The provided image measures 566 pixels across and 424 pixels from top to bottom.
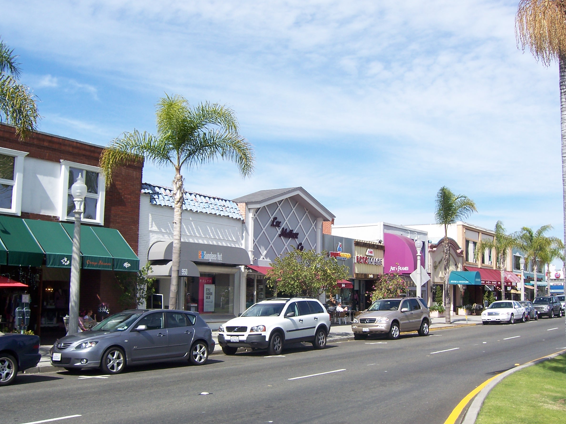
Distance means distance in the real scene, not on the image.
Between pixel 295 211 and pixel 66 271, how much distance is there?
12.8 metres

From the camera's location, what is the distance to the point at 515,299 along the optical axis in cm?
6484

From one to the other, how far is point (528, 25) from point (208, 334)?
34.9 feet

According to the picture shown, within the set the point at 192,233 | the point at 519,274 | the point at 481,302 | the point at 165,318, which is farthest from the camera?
the point at 519,274

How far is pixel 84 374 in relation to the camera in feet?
43.8

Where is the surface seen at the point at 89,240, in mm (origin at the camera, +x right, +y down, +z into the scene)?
(-6634, 993, 19541)

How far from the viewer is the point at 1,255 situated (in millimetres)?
16726

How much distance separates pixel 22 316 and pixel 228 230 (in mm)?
10685

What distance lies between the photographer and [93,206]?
20.7 meters

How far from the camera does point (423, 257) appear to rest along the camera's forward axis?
4335 cm

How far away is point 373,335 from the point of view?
25.2 metres

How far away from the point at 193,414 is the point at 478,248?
4727 centimetres

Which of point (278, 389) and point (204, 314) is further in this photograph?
point (204, 314)

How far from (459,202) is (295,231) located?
1157 centimetres

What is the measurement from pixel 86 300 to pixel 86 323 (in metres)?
2.63

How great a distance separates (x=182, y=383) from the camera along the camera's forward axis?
11.9 metres

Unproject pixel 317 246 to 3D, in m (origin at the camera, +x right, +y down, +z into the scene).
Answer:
(1.97, 1.96, 32.33)

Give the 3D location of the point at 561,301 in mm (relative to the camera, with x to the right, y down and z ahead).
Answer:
(23615, 7566, 48114)

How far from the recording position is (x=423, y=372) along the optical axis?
540 inches

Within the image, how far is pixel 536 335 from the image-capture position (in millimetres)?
25513

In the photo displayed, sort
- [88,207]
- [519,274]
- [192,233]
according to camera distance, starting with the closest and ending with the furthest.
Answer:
[88,207]
[192,233]
[519,274]

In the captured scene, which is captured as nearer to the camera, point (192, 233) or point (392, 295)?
point (192, 233)

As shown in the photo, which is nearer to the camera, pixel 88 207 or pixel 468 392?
pixel 468 392
